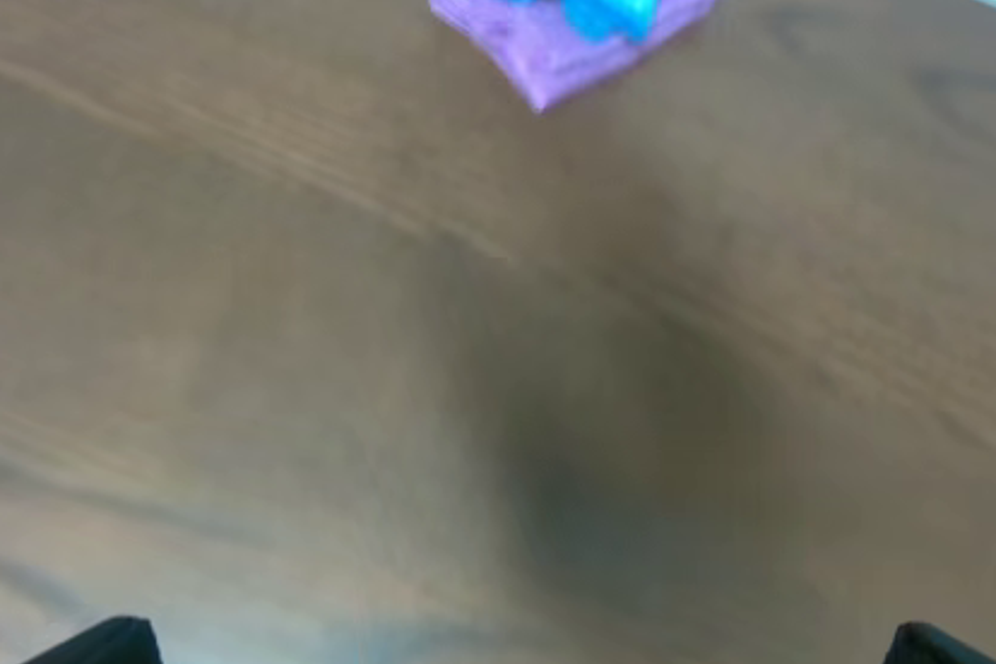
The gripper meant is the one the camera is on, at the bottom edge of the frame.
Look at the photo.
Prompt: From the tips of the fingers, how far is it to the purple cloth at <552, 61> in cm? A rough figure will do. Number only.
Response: 42

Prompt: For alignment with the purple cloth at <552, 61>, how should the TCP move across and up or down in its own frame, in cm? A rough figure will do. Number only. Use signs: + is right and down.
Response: (2, -4)

